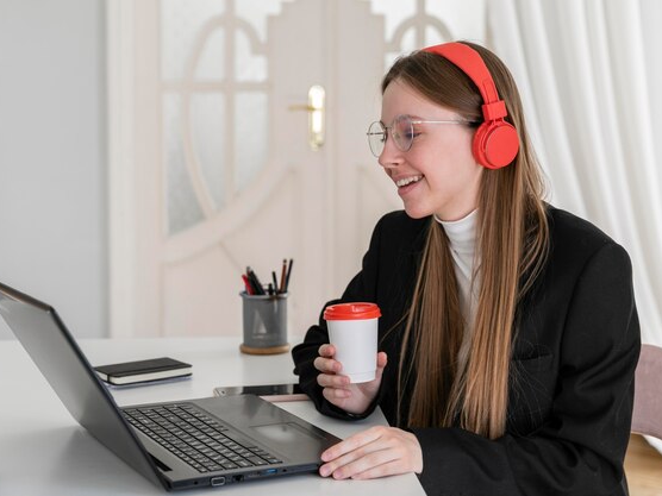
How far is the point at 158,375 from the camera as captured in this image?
171 cm

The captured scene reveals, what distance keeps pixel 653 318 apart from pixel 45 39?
8.20 feet

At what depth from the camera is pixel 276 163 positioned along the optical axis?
13.3 ft

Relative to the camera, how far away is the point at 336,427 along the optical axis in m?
1.49

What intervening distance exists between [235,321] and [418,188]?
2.56 metres

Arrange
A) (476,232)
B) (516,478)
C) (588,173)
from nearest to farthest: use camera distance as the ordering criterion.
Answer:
(516,478)
(476,232)
(588,173)

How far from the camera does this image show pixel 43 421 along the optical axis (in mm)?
1464

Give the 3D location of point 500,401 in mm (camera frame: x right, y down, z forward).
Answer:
(256, 232, 1546)

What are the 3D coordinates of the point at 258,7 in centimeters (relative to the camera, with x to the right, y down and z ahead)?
(-28, -95, 402)

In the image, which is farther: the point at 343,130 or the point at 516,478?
the point at 343,130

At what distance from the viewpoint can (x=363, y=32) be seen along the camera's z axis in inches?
160

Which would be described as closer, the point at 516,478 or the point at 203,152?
the point at 516,478

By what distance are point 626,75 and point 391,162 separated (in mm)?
2300

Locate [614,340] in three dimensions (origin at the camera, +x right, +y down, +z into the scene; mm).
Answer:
(411, 134, 1483)

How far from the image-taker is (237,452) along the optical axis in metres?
1.26

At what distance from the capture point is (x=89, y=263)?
4.03 metres

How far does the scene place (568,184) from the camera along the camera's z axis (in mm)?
3775

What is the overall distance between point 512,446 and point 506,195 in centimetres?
43

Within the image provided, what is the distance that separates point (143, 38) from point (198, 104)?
0.33m

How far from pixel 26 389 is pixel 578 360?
871mm

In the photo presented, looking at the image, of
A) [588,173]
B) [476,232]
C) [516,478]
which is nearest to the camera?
[516,478]

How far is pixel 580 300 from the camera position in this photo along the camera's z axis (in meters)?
1.53
